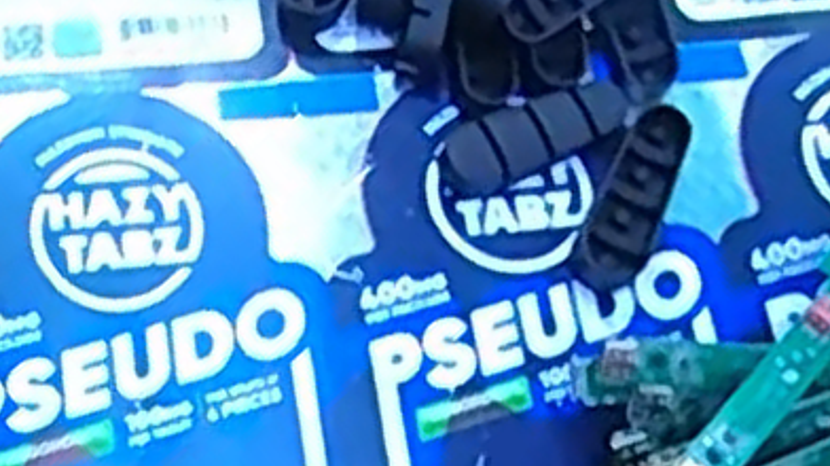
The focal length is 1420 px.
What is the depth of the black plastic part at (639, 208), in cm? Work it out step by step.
Edges: (674, 106), (594, 289)
Real size ≈ 4.8 cm
Size in pixels = √((674 − 594)² + (289 − 106)²) = 200 px
Depth = focal length × real size ÷ size in pixels = 1420 × 4.8 ÷ 200 = 34.1 cm
